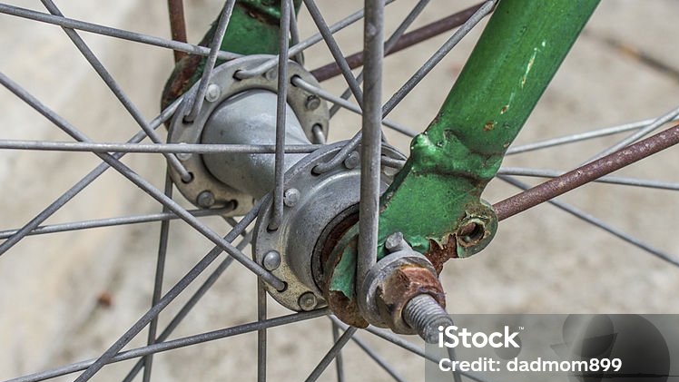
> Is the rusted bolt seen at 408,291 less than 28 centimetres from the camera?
No.
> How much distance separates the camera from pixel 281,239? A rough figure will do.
The depth is 40 centimetres.
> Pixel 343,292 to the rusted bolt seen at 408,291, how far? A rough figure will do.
About 2 centimetres apart.
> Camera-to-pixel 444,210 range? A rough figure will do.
I'd say 39 centimetres.
